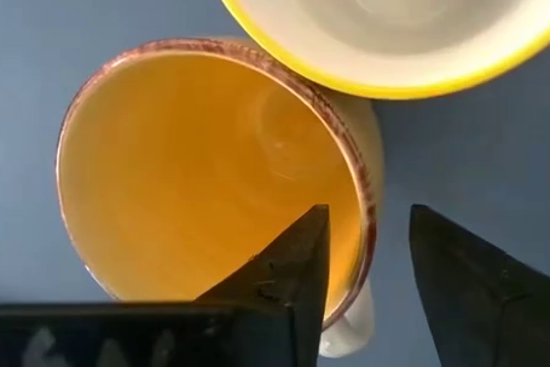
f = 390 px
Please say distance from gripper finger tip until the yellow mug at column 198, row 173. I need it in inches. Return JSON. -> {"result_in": 3}
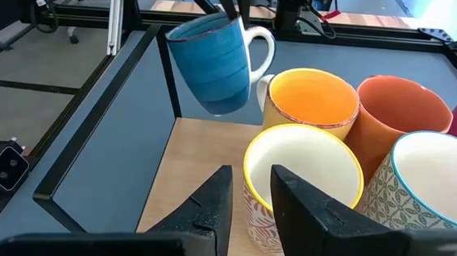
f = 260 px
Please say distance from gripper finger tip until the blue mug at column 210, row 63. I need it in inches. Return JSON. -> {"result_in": 8}
